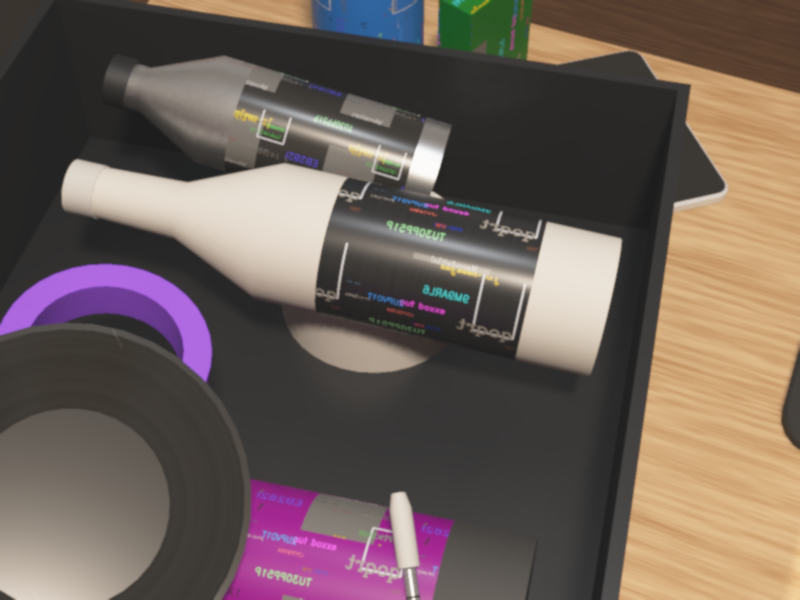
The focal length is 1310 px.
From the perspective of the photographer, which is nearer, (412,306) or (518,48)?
(412,306)

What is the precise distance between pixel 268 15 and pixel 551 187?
0.961ft

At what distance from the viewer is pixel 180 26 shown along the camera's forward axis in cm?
80.8

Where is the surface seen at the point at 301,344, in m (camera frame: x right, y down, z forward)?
(-0.059, 0.027, 0.781)

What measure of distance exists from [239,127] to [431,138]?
10.8cm

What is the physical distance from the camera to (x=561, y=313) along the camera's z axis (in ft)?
2.178

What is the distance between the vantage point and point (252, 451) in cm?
73.3

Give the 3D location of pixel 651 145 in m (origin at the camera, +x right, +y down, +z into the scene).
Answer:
(0.152, -0.094, 0.792)

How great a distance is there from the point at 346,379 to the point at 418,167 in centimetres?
13.3

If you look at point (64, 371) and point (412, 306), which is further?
point (412, 306)

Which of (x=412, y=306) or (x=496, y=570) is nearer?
(x=496, y=570)

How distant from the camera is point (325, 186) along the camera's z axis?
690 millimetres

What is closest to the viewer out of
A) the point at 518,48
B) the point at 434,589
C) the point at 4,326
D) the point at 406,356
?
the point at 434,589

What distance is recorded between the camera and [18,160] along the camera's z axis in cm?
80.3

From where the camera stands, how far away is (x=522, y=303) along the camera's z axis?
0.666 meters

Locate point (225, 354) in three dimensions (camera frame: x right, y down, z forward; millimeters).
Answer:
(-104, 32, 778)

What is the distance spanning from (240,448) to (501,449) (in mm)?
191

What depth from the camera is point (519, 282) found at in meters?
0.665

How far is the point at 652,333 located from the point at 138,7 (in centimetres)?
38.6

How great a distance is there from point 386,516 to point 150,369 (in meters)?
0.129

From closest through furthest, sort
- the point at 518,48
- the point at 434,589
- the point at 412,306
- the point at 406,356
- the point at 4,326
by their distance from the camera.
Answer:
the point at 434,589
the point at 4,326
the point at 412,306
the point at 406,356
the point at 518,48

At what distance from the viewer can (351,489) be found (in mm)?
717

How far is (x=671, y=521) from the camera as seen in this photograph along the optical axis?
707mm
